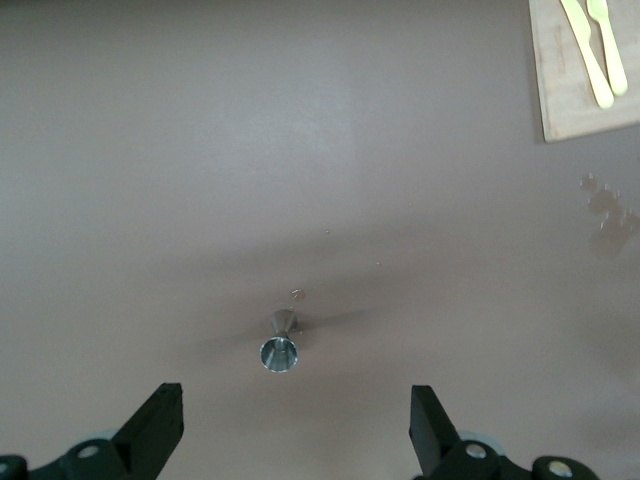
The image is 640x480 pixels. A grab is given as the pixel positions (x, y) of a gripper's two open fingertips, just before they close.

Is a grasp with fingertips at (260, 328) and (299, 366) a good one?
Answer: Yes

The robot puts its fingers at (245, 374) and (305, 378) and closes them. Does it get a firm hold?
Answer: No

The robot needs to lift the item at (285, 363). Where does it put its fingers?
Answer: [[255, 346], [302, 350]]

